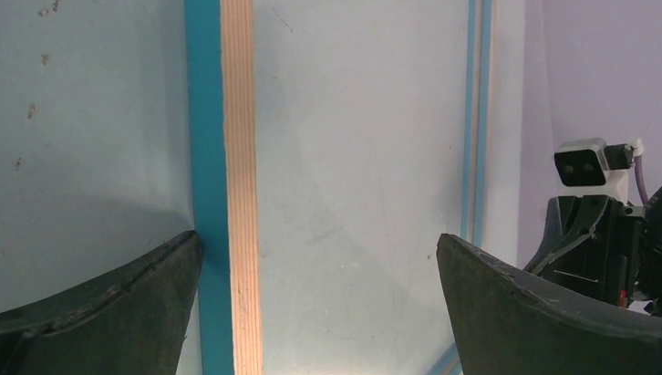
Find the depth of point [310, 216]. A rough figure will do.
I'd say 21 cm.
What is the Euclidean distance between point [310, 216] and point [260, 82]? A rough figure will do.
Just about 7 cm.
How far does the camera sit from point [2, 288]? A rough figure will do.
The depth is 10 cm.
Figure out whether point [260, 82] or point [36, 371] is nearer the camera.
Point [36, 371] is in front.
